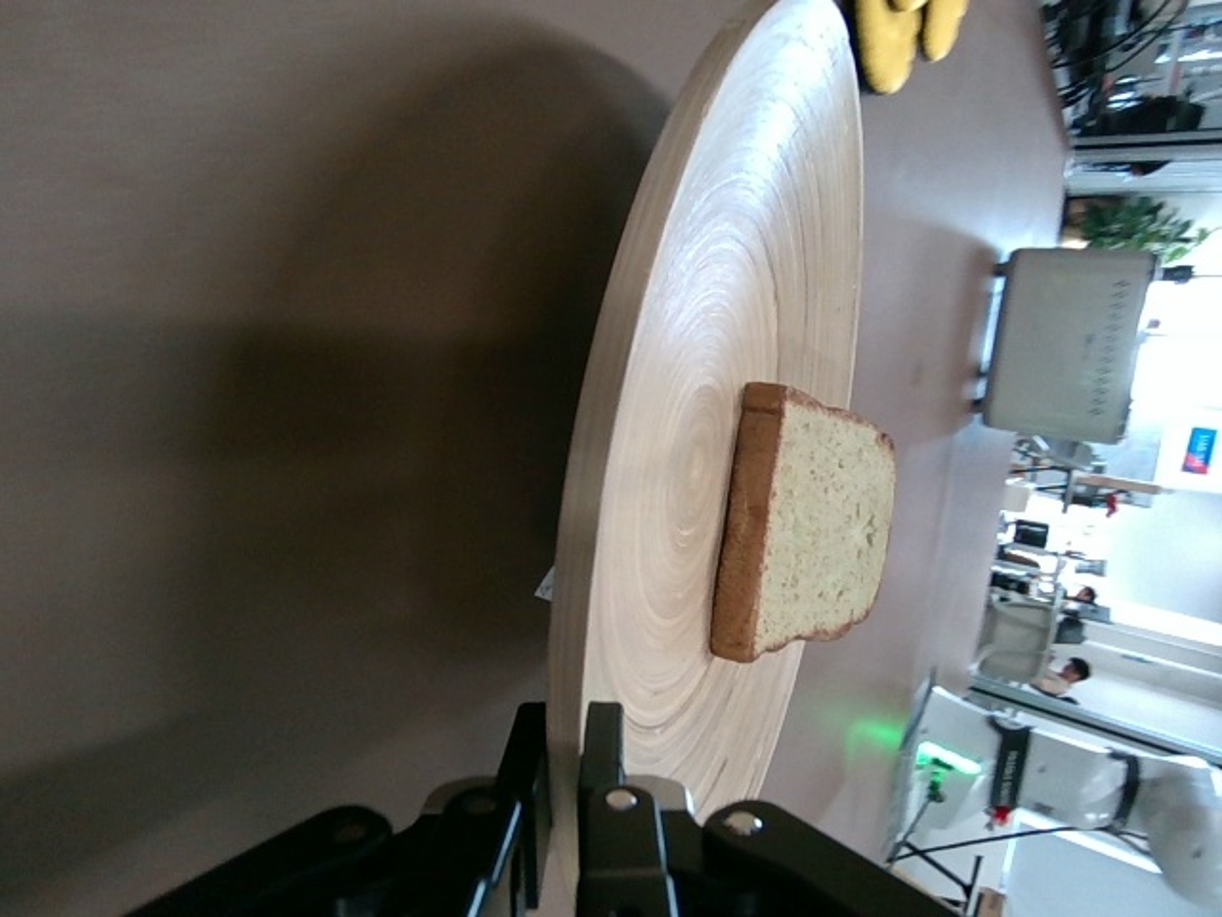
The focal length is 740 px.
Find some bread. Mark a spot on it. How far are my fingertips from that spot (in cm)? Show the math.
Where the fingertips would meet: at (570, 746), depth: about 16.4 cm
Bread: at (821, 528), depth: about 29.6 cm
Ahead = object depth - fingertip depth = 29.6 - 16.4 = 13.2 cm
Right of the fingertips: about 9.2 cm
Down from the fingertips: about -3.8 cm
Distance = sqrt(ahead^2 + right^2 + down^2) = sqrt(13.2^2 + 9.2^2 + (-3.8)^2) = 16.5 cm
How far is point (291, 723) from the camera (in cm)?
18.5
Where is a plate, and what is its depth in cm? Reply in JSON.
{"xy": [690, 440], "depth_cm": 23.4}
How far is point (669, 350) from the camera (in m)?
0.21
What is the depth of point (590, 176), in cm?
24.8
